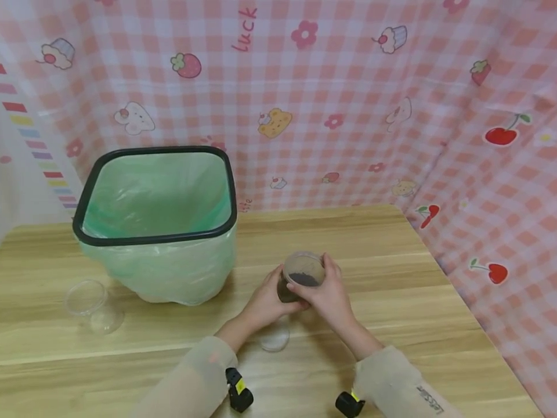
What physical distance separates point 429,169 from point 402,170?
58mm

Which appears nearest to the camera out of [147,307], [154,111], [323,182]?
[154,111]

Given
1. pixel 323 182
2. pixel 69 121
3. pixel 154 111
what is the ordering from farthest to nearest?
pixel 323 182 → pixel 154 111 → pixel 69 121

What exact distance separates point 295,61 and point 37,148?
504mm

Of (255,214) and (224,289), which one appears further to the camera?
(255,214)

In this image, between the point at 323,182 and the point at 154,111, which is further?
the point at 323,182

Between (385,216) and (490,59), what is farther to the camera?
(385,216)

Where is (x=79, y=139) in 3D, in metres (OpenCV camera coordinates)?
(-0.341, -0.134, 0.464)

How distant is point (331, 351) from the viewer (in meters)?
0.536

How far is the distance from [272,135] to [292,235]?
0.294 meters

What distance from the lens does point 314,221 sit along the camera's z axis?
76.9 centimetres

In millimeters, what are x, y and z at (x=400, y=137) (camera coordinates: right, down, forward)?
(259, -171, 655)

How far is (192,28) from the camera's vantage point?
40.0cm

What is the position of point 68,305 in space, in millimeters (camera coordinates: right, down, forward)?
(-344, 176, 440)

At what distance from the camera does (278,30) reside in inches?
16.85

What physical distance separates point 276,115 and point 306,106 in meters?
0.059

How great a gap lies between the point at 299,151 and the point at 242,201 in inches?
8.01

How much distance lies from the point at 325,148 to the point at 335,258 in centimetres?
28.6

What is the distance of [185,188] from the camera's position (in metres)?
0.526

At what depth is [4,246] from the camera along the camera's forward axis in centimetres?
59.9

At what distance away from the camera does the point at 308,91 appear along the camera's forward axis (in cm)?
52.0

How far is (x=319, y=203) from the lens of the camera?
0.784 m

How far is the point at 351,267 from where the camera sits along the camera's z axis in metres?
0.689
